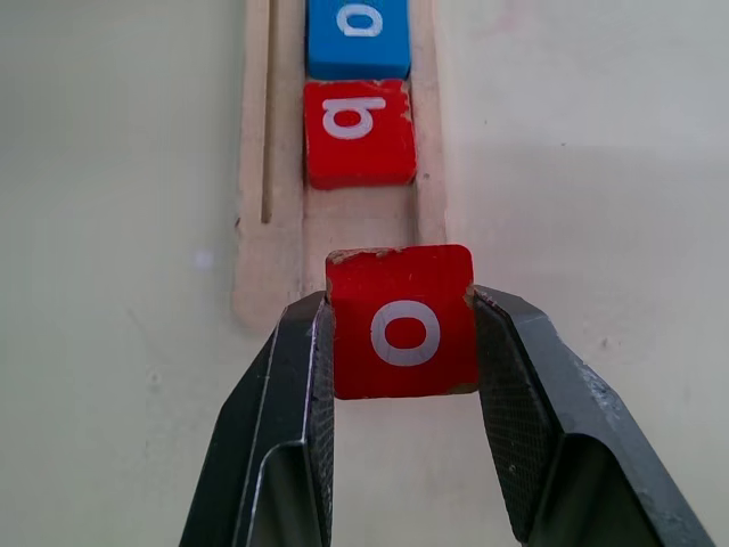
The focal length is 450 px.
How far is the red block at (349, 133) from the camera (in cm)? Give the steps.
Actual size ≈ 3.0 cm
Edges: (306, 136), (412, 131)
Size in pixels = √((412 − 306)² + (136 − 131)²) = 106 px
Depth = focal length × actual size / size in pixels = 450 × 3.0 / 106 = 12.7 cm
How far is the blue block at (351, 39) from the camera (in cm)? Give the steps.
Actual size ≈ 3.1 cm
Edges: (308, 39), (409, 39)
Size in pixels = 409 − 308 = 101 px
Depth = focal length × actual size / size in pixels = 450 × 3.1 / 101 = 13.8 cm
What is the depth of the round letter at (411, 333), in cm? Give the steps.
Actual size ≈ 1.4 cm
Edges: (371, 333), (440, 333)
Size in pixels = 440 − 371 = 69 px
Depth = focal length × actual size / size in pixels = 450 × 1.4 / 69 = 9.1 cm
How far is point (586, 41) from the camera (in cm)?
15.4
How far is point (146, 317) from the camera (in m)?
0.123
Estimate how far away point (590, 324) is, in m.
0.130
